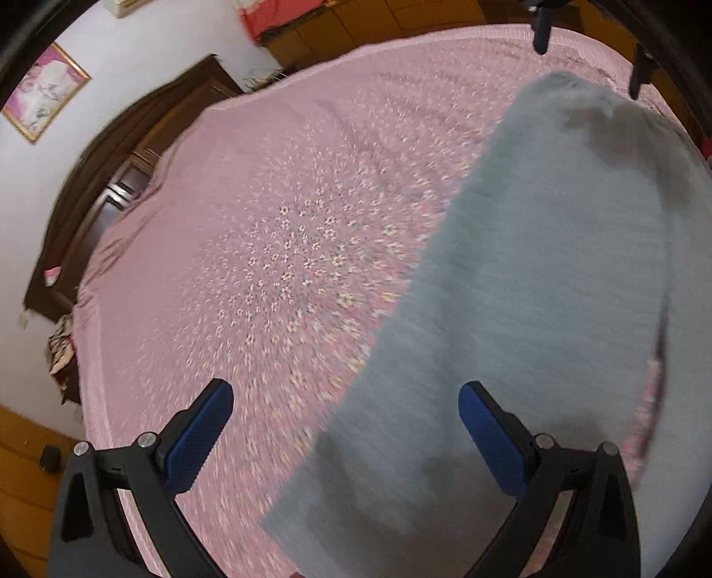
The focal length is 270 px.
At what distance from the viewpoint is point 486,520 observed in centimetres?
10.2

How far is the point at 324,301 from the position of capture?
228 millimetres

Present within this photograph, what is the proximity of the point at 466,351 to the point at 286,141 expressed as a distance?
1.636 ft

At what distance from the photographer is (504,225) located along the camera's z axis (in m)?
0.180

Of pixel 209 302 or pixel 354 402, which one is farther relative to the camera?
pixel 209 302

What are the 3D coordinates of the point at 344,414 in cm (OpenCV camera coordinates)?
(-0.1, 7.4, 17.5)

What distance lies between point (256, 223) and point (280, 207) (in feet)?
0.135

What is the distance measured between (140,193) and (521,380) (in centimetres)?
221.3

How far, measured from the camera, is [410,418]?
154mm

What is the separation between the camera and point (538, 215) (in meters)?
0.169

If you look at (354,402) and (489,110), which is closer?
(354,402)

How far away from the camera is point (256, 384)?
0.728 feet

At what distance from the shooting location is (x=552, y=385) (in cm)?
12.0

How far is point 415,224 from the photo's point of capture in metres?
0.220

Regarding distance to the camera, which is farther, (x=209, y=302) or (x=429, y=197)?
(x=209, y=302)

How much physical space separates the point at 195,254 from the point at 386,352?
385 millimetres

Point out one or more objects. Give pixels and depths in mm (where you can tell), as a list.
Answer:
- dark wooden headboard (101,178)
- pink flowered bedspread (285,248): 287 mm

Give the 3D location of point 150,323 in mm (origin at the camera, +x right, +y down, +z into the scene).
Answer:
(-350, 35, 402)
